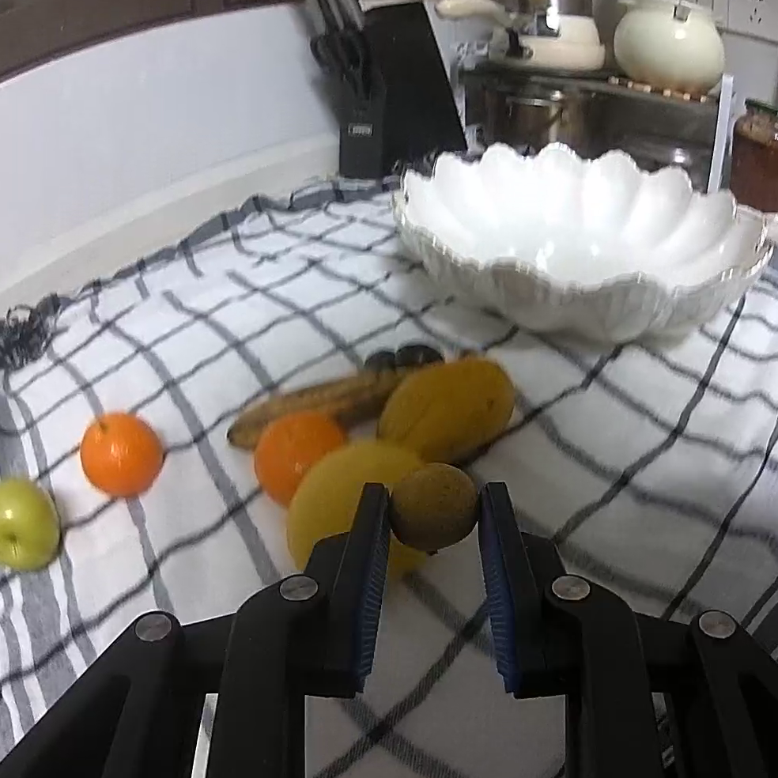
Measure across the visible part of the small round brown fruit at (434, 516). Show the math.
Actual size ≈ 2.3 cm
Edge pixels: (434, 463), (434, 553)
Apparent size = 553 - 463 = 90 px
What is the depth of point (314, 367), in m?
0.30
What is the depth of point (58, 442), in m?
0.25
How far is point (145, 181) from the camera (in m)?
0.45
